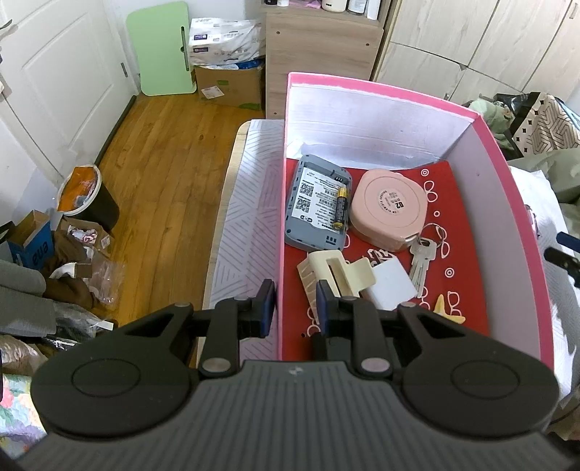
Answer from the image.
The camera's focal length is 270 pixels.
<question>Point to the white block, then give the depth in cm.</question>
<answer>x=393, y=287, 21.3 cm</answer>
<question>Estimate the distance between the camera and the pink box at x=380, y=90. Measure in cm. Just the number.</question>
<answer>21.2</answer>
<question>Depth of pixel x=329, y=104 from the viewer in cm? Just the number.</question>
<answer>23.1</answer>
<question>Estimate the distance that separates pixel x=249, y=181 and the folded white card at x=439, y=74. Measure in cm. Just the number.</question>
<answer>No folded white card visible</answer>
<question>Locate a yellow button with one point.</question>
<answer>Yellow button not visible</answer>
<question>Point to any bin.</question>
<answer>x=87, y=195</answer>
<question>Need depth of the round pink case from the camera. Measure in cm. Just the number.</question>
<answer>24.6</answer>
